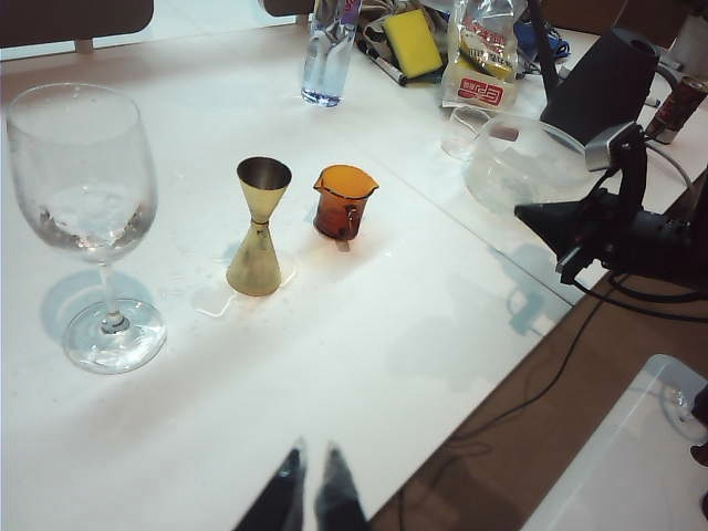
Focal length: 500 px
How much further from the camera does the point at column 65, row 81 appear to be than the jigger near column 260, row 227? I need it in centimetres. Roughly is fine.

20

I want to know how far the packet near column 481, row 61 is from the jigger near column 260, row 227. I need it in centimetres. Roughly is fine.

55

Please report the distance between the lens and the packet near column 481, row 61. I need it in centimetres. Roughly is fine.

81

Estimate the real-world distance between the point at column 65, row 81 and the point at column 563, row 449. I need it in centimetres. Roughly is fine.

129

